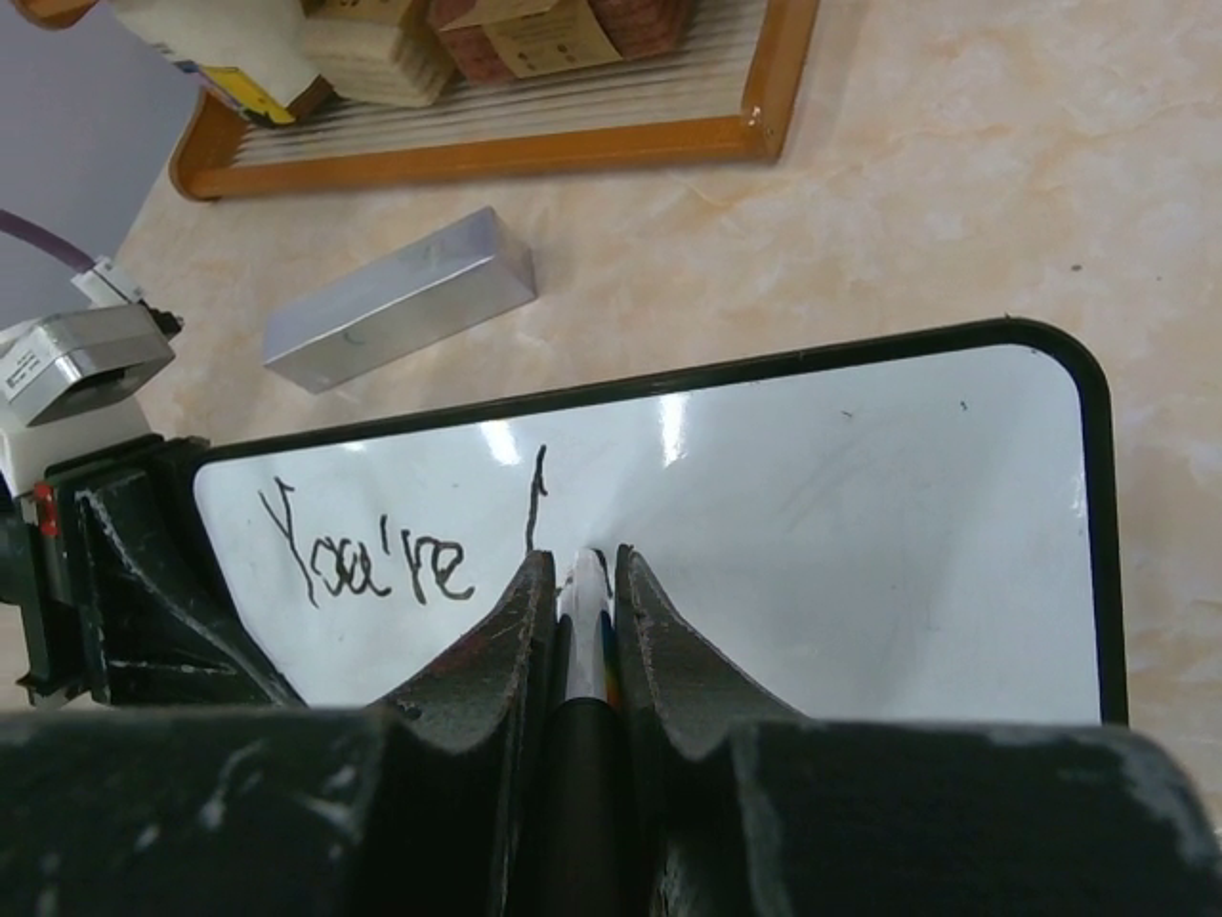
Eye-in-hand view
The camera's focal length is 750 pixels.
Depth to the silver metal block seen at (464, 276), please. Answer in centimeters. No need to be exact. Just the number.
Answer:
40
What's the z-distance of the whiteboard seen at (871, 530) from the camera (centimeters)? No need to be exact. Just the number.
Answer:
19
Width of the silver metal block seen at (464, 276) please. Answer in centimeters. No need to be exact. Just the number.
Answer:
6
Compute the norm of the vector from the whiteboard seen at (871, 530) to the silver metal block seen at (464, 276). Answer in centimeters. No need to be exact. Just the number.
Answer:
29
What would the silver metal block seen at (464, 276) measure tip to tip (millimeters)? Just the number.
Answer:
172
